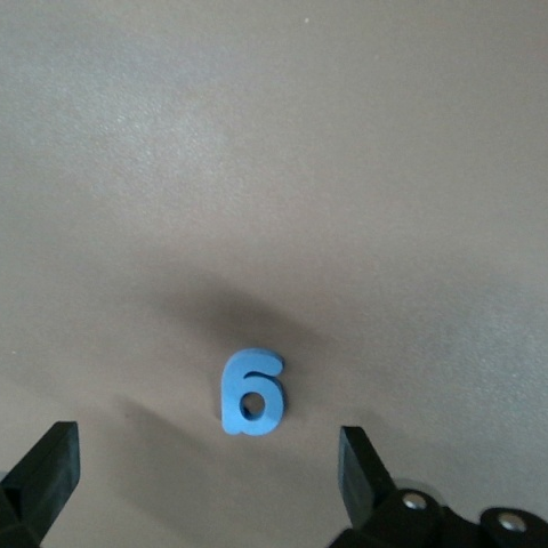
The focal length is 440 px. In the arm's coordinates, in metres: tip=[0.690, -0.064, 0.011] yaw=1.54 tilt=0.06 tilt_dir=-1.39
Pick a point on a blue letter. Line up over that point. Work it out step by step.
Blue letter: at (254, 392)
Where the gripper would land: (214, 428)
Error right in the image: about 0.017 m
Error up in the image: about 0.016 m
Image right, in the arm's axes = (cos(yaw), sin(yaw)) = (cos(1.54), sin(1.54)) = (0.031, 1.000)
Image up, in the arm's axes = (-sin(yaw), cos(yaw)) = (-1.000, 0.031)
Move = error right * image right + error up * image up = 0.017 * (0.031, 1.000) + 0.016 * (-1.000, 0.031) = (-0.015, 0.017) m
Target = tip + move = (0.690, -0.064) + (-0.015, 0.017) = (0.675, -0.047) m
Distance to move = sqrt((-0.015)^2 + 0.017^2) = 0.023 m
Already lined up (within 0.02 m)? 0.023 >= 0.02, so no
